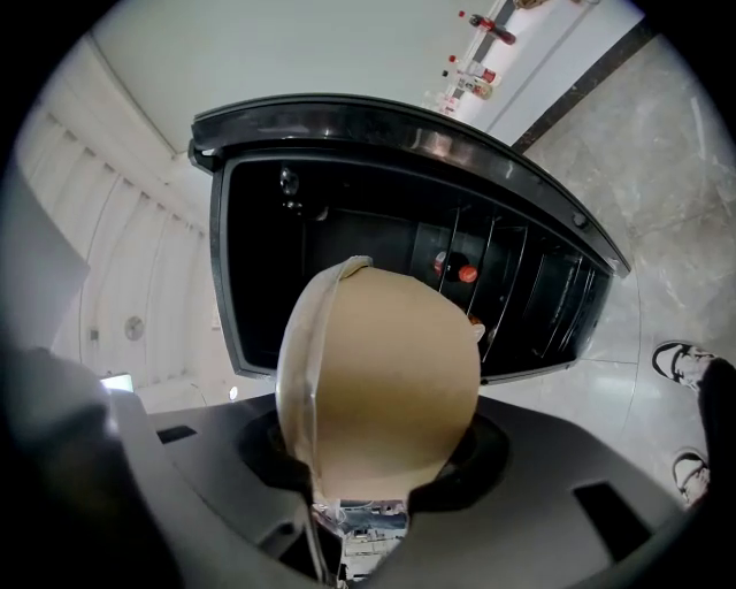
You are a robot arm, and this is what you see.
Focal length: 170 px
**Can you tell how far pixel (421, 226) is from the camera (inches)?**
about 19.3 in

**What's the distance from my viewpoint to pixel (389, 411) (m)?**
about 0.061 m

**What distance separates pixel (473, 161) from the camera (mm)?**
about 154 mm

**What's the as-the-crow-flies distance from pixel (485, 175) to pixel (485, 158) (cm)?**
about 2.1 cm

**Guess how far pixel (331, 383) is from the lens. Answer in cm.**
about 6.0 cm

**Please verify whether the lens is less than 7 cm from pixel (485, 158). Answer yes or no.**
no

